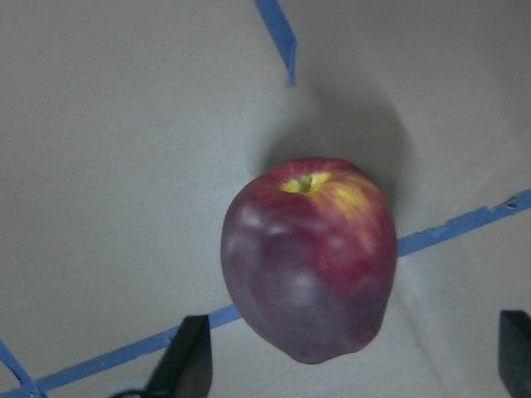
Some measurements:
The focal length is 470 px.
(1) Work out how far the apple is from the camera's viewpoint. I need it in cm. Reply in plain English.
Solution: 17.4 centimeters.
(2) The apple — left of the gripper or not?
Solution: yes
(3) Vertically, in the tool's frame, how far is it from the tool tip's line to the apple (cm)? Reply in plain English.
Solution: Jog 2.6 centimeters up.
